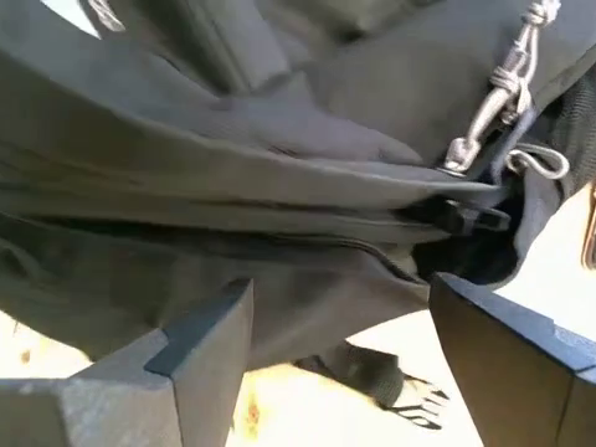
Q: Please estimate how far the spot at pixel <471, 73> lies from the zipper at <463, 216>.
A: 2.9 inches
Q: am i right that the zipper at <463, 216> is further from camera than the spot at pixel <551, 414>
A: yes
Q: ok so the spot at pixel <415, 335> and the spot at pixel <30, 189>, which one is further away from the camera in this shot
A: the spot at pixel <415, 335>
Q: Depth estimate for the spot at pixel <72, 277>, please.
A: 6.7 inches
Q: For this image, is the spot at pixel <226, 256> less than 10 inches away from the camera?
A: yes
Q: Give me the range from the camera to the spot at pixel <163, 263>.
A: 6.6 inches
